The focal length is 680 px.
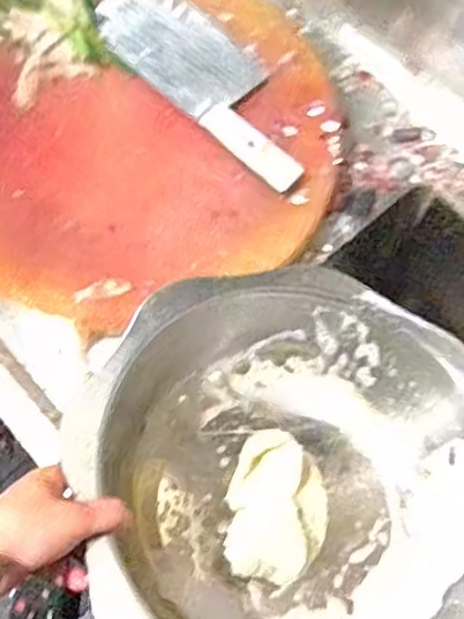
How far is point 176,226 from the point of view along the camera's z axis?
65.7 centimetres

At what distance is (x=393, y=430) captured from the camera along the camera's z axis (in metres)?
0.666

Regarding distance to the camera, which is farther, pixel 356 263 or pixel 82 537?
pixel 356 263

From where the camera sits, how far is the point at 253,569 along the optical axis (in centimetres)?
53.3

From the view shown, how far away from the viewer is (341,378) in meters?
0.683

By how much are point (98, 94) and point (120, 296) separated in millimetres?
228

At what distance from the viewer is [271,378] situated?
0.671 m

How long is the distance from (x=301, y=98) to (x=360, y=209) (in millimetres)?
126

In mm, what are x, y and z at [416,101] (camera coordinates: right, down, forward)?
(207, -232, 794)

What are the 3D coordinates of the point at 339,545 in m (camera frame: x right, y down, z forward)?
(0.099, 0.216, 0.609)

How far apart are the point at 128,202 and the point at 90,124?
0.100 meters

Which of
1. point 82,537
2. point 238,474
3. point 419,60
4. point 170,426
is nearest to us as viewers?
point 82,537

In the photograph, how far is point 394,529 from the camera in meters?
0.627

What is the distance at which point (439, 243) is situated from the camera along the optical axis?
0.765m

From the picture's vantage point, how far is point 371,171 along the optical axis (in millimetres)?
727

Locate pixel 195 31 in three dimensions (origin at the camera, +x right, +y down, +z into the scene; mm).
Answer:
(-39, -290, 743)

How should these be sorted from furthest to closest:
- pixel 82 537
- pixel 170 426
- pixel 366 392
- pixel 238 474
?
pixel 366 392 → pixel 170 426 → pixel 238 474 → pixel 82 537

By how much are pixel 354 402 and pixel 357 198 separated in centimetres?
21.0

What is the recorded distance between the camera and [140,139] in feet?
2.258

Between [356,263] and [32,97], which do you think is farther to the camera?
[356,263]

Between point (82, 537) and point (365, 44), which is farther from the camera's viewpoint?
point (365, 44)

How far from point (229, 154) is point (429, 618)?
46.0 centimetres

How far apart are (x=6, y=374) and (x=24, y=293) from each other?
79mm
